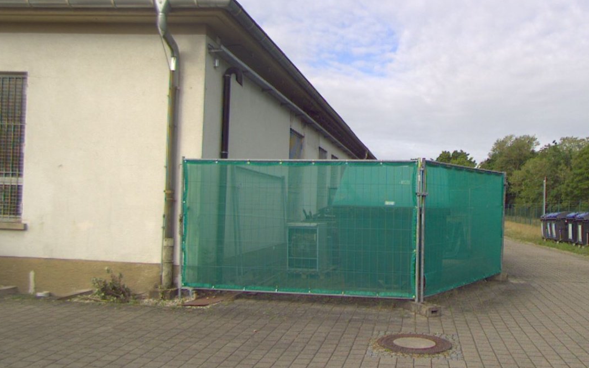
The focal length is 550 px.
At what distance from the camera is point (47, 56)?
29.0 ft

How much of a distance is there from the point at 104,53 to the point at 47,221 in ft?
8.47

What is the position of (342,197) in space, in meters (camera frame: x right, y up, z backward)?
(0.68, -0.18, -7.54)

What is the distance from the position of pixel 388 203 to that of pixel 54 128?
520 cm

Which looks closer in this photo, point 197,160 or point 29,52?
point 197,160

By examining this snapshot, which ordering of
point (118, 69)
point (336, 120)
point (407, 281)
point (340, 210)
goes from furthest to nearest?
point (336, 120), point (118, 69), point (340, 210), point (407, 281)

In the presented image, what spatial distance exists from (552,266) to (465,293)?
491 centimetres

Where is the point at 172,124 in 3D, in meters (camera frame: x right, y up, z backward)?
(-1.76, 0.84, -8.35)

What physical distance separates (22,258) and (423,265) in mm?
6073

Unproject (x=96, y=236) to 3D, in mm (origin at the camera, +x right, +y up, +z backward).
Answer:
(-2941, -769, -8600)

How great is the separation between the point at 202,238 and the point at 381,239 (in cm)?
271

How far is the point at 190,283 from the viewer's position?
319 inches

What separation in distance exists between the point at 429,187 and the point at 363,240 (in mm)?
1179

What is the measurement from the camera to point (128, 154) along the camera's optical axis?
853 cm

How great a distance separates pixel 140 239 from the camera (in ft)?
27.7

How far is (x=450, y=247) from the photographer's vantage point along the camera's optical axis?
798cm

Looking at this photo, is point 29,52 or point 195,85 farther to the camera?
point 29,52

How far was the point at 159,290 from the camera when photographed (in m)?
8.02

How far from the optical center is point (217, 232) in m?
8.05

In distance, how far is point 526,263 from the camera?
12.7 meters

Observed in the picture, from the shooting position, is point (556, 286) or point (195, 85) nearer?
point (195, 85)

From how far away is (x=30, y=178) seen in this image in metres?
8.89

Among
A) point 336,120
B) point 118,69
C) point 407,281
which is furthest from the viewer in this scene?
point 336,120
